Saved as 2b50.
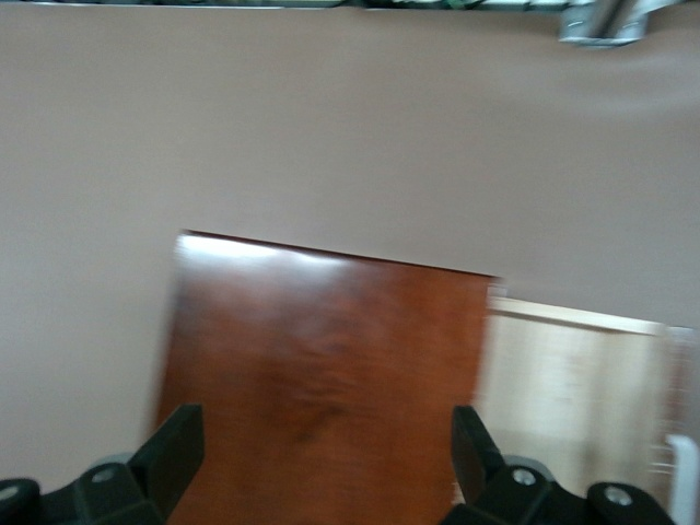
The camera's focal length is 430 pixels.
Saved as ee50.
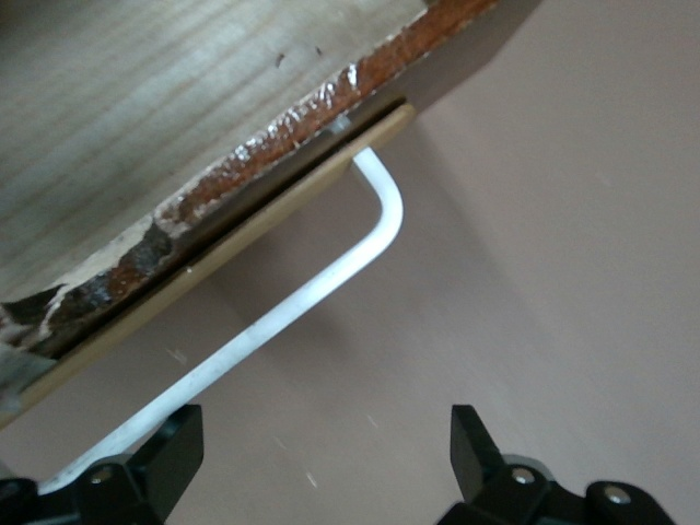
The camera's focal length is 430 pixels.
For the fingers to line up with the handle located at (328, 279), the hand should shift 0.2 cm right.
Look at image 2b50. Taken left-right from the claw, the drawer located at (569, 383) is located 19.8 cm right.
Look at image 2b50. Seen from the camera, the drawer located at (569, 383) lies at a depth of 36.6 cm.
